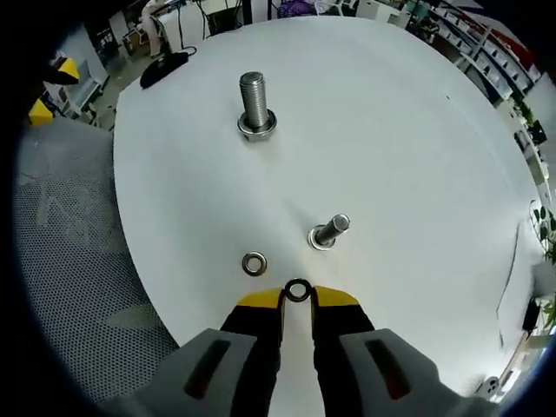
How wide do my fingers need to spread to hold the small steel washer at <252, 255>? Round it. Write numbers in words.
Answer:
Two centimetres.
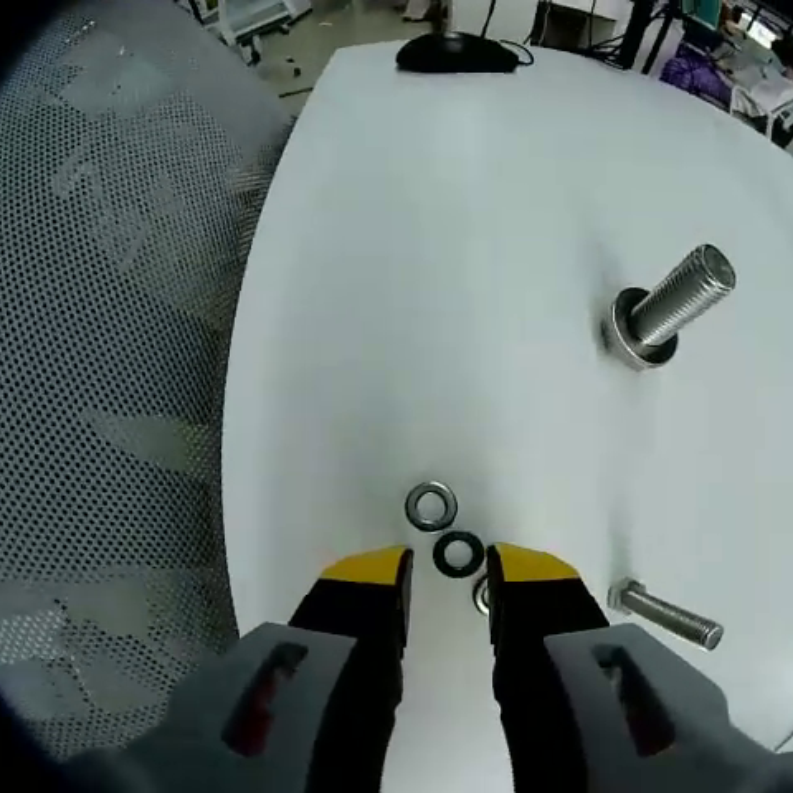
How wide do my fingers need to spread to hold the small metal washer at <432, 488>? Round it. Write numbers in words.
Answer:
Two centimetres.
